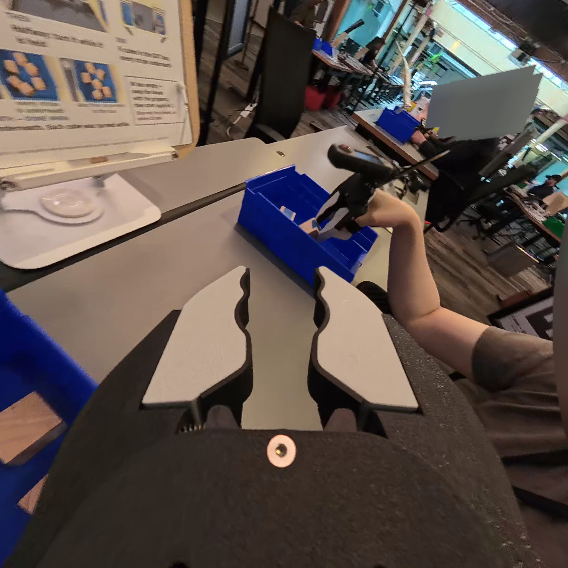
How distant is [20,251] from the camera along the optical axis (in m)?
0.308

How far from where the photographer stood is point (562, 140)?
4.759m

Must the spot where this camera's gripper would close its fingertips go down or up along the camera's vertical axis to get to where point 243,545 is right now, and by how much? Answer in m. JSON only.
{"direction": "down", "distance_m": 0.050}

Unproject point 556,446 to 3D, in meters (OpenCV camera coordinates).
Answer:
(0.367, 0.218, 0.321)

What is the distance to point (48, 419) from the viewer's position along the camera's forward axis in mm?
209

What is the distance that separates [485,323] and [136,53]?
3.194m

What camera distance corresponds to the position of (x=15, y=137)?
0.702ft

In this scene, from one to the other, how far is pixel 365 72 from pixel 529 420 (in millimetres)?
6157

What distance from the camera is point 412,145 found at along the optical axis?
6.323ft

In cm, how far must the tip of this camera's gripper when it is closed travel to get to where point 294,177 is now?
54.8

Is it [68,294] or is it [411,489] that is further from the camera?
[68,294]

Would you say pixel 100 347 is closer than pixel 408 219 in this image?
Yes

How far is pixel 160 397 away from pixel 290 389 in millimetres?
339

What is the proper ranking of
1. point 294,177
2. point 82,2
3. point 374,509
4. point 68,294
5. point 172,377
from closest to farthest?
point 374,509 < point 172,377 < point 82,2 < point 68,294 < point 294,177

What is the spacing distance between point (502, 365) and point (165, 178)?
0.735 metres

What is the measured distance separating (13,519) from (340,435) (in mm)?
319

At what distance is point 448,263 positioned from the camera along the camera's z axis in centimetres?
293.5

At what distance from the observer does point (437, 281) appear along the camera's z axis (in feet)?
8.279

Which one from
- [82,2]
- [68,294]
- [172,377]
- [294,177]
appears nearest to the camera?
[172,377]

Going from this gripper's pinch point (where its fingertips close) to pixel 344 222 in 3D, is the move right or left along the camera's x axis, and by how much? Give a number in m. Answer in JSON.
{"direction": "right", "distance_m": 0.114}

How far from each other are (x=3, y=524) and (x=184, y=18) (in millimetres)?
550

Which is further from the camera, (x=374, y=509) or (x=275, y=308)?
(x=275, y=308)

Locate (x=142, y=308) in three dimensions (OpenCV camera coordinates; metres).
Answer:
(-0.202, 0.035, 0.340)

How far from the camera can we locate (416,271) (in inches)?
19.03

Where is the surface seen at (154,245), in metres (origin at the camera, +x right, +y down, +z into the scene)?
(-0.221, -0.066, 0.408)

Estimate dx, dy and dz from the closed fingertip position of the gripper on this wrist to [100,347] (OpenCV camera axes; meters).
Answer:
(-0.224, 0.086, 0.147)

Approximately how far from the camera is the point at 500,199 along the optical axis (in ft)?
13.221
